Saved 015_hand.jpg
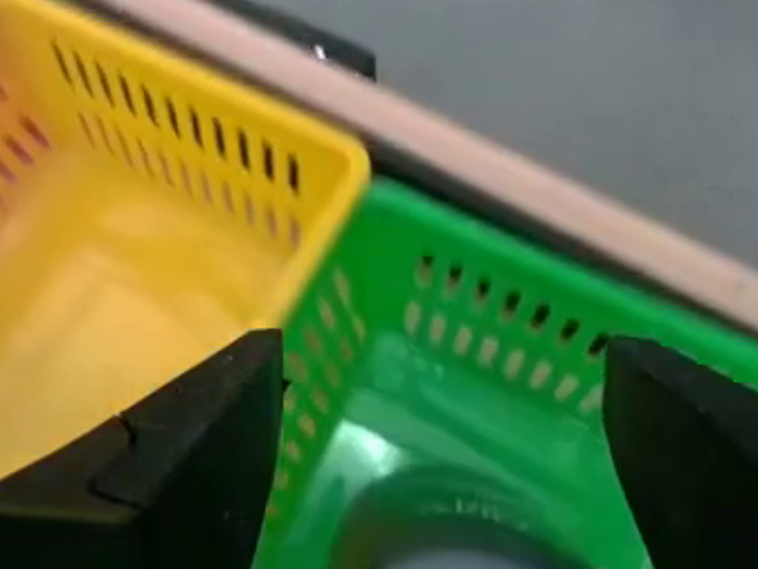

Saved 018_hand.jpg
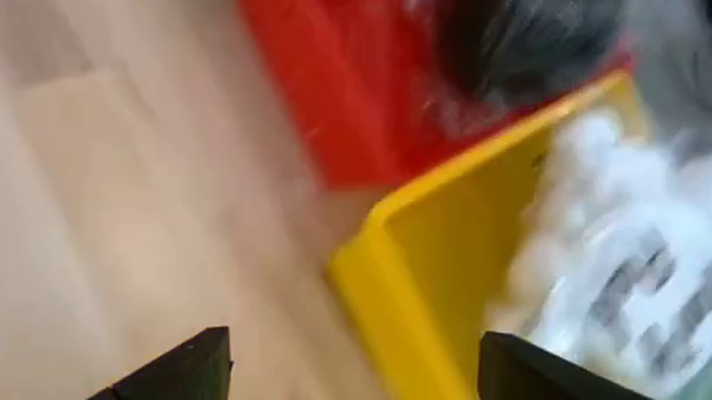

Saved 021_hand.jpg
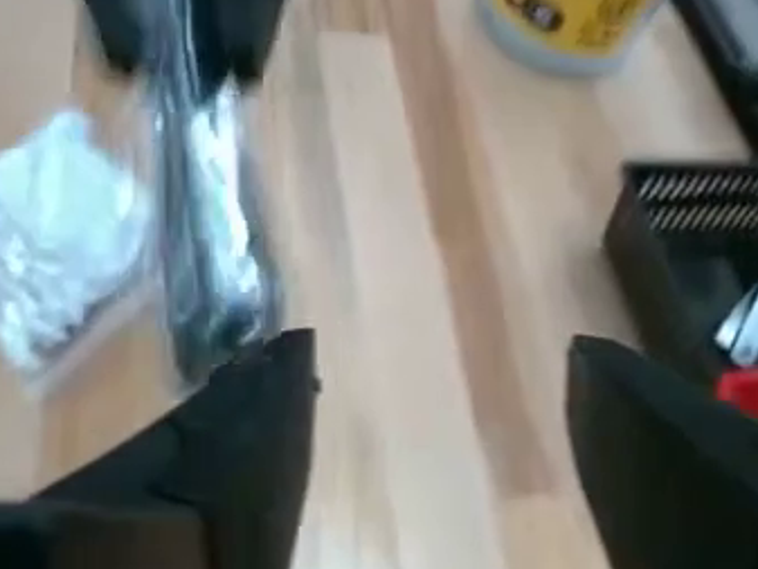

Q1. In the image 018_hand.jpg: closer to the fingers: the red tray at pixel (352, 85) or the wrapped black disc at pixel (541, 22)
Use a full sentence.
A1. The jaws are nearer to one of the red tray at pixel (352, 85) and the wrapped black disc at pixel (541, 22), namely the red tray.

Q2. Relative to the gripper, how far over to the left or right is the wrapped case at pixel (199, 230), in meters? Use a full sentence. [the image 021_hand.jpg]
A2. Seen from the wrist camera, the wrapped case at pixel (199, 230) is offset from the fingertips by 0.034 m left.

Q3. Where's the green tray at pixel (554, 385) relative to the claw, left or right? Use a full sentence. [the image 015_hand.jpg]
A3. For alignment with the green tray at pixel (554, 385), the direction of travel is right.

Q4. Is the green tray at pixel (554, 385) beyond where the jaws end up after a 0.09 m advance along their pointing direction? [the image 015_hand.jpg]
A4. no

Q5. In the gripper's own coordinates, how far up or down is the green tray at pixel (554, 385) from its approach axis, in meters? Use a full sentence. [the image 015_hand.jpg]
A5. In the gripper's frame, the green tray at pixel (554, 385) sits relative to its pointing line, up or down, at 0.044 m down.

